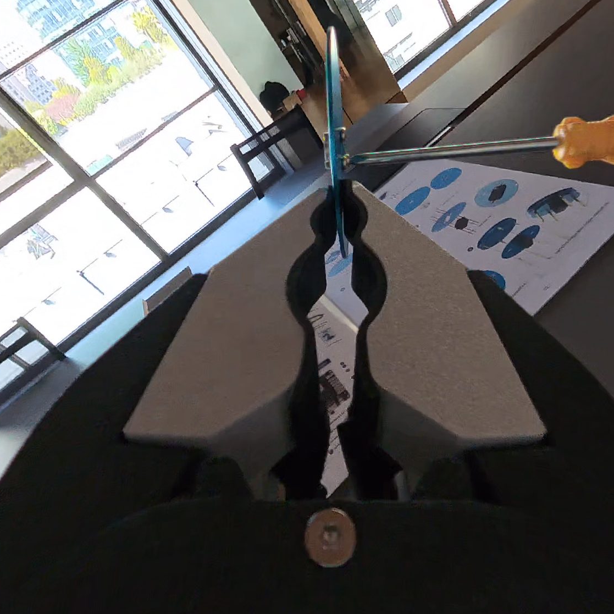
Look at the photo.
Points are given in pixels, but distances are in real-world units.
How far would I have to move to get from the spot at pixel (109,590) to the spot at pixel (365,127) in a straight line? -> 2130 mm
50 mm — is the spot at pixel (72,471) closer than that to the camera? Return a boolean. -> false
How far off is the spot at pixel (162,316) from whoever took this picture? -> 89 mm
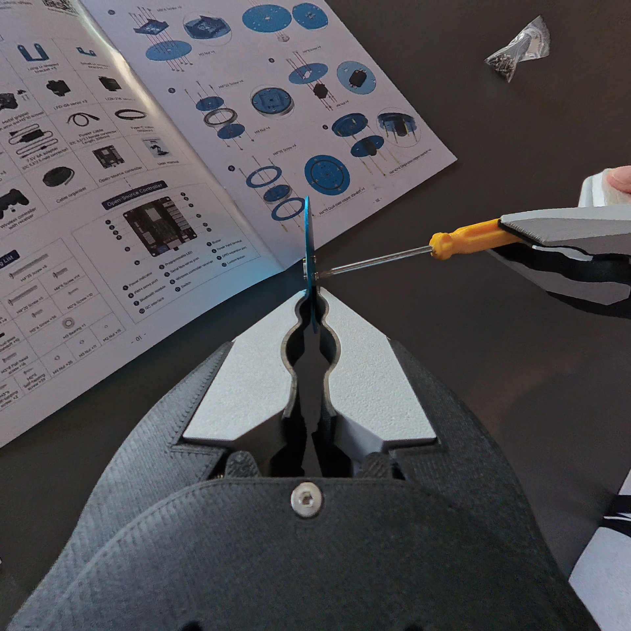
How far would I have to move to get from the spot at pixel (317,240) to the spot at pixel (138,338) in a straight line? -> 139 mm
300 mm — is the spot at pixel (107,188) closer than that to the camera? Return a boolean. -> true
How far off is the spot at pixel (138,338) from whoever took this picture? -> 157 mm
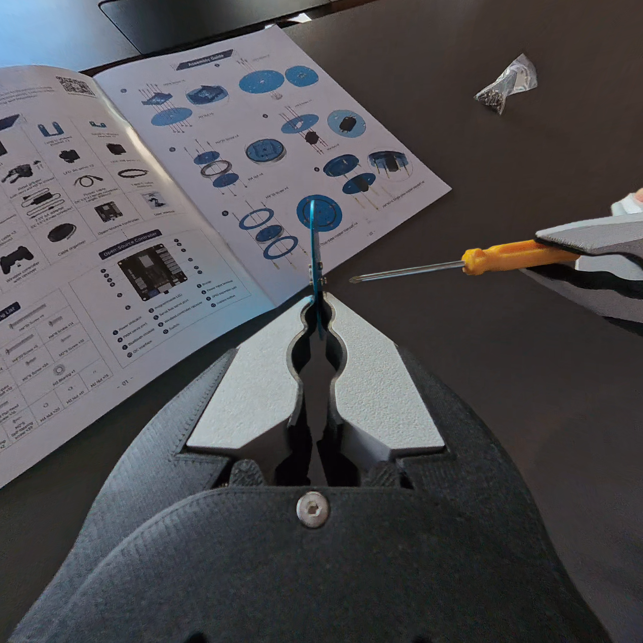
How far would I have to move to get from the spot at pixel (324,323) to the spot at pixel (509,335) in a straight line? -> 176 mm
90 mm — is the spot at pixel (324,323) closer than that to the camera? Return a boolean. -> false
How far off is the spot at pixel (636,518) from whoever took this picture? -> 183 mm
